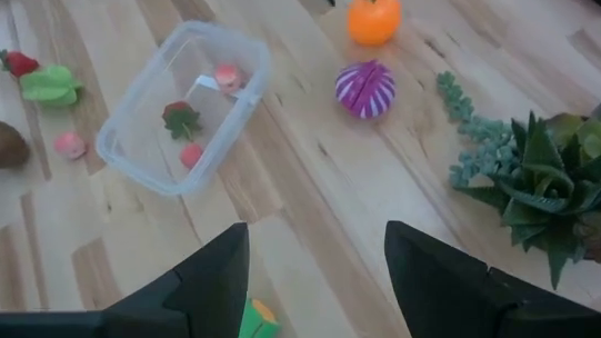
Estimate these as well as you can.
Q1. Seen in the photo, is the purple striped ball positioned left or right of the green plant sprig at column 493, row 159?
A1. left

Q2. On the screen, to get to the green plant sprig, which vertical direction does the purple striped ball need to take?
A2. down

